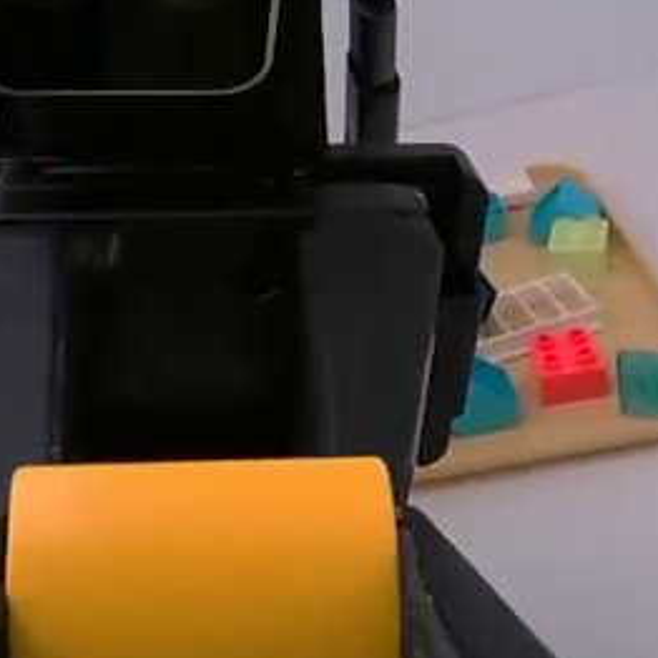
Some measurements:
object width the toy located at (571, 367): 33 mm
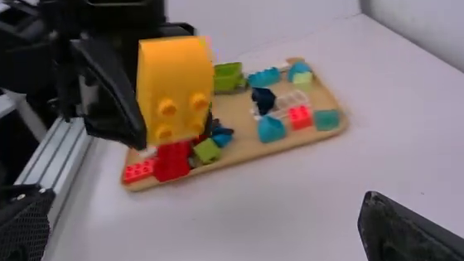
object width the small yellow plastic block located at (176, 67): 36 mm
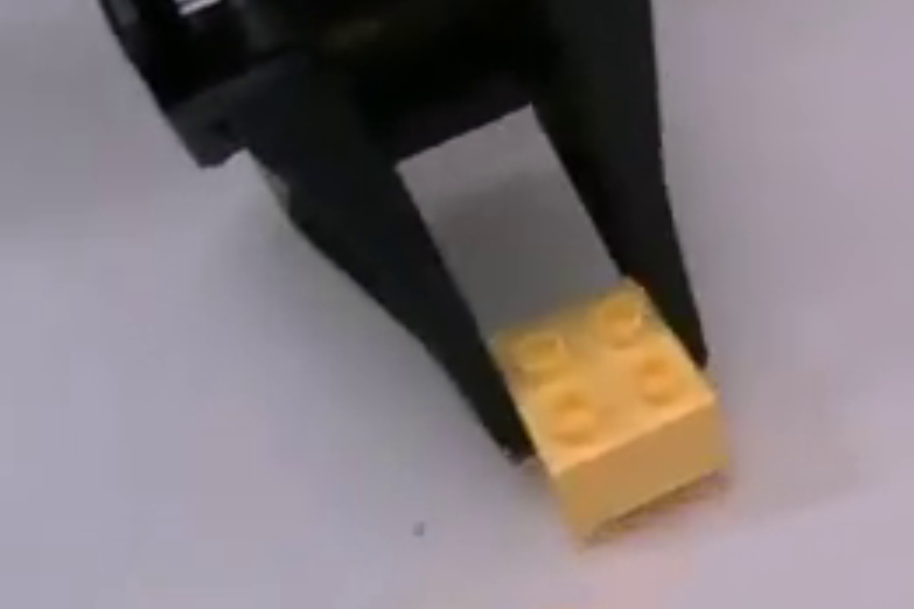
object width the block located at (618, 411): 32 mm
